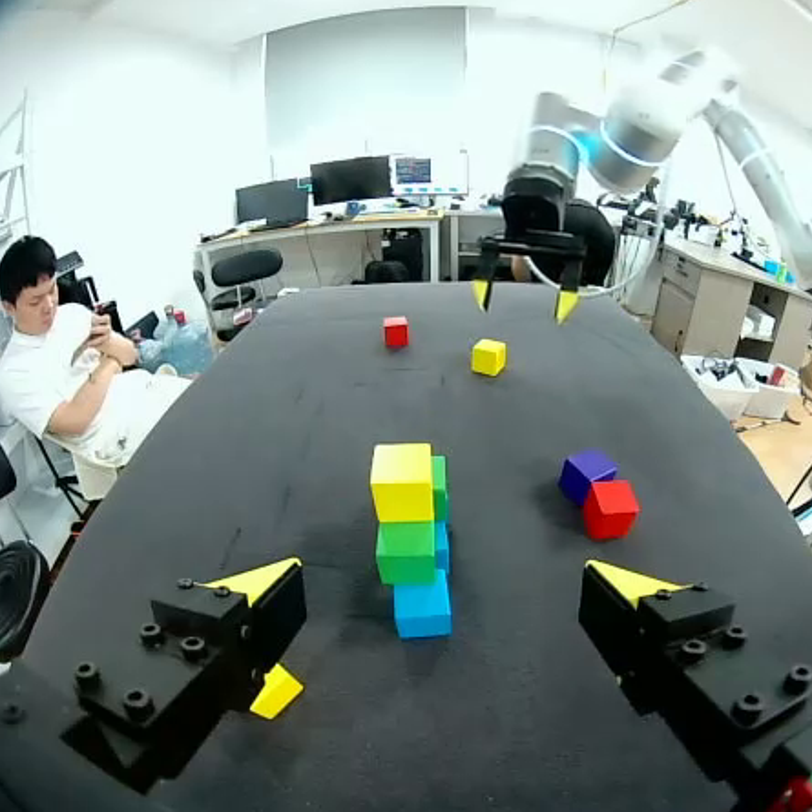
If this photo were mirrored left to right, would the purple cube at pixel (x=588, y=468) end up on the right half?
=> no
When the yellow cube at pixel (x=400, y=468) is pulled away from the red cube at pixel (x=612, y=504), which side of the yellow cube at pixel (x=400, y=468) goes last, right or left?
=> right
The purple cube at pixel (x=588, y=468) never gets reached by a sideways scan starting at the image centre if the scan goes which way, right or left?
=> left
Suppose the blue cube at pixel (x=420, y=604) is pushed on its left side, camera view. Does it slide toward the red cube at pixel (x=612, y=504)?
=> yes
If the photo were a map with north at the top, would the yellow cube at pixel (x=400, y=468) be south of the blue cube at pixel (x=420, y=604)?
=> no
